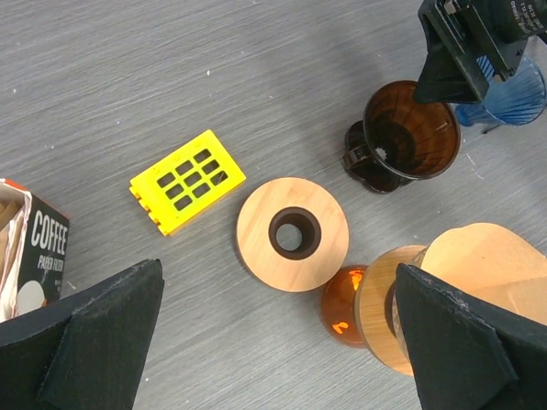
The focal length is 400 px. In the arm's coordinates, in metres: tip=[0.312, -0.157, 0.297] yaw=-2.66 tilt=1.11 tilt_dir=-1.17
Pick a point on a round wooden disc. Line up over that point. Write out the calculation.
Round wooden disc: pixel (291, 201)
Going straight down, the gripper lands at: (234, 297)
Gap right in the image ≈ 0.054 m
Gap up in the image ≈ 0.099 m
Image right, in the arm's axes = (cos(yaw), sin(yaw)) = (cos(-2.66), sin(-2.66)) = (-0.886, -0.463)
Image up, in the arm's axes = (-sin(yaw), cos(yaw)) = (0.463, -0.886)
Move = gap right · image right + gap up · image up = 0.054 · (-0.886, -0.463) + 0.099 · (0.463, -0.886) = (-0.002, -0.113) m
New position = tip + move = (0.312, -0.157) + (-0.002, -0.113) = (0.310, -0.270) m
Length of the move = √((-0.002)² + (-0.113)²) = 0.113 m
Lined up before moving (within 0.02 m)? 0.113 ≥ 0.02, so no
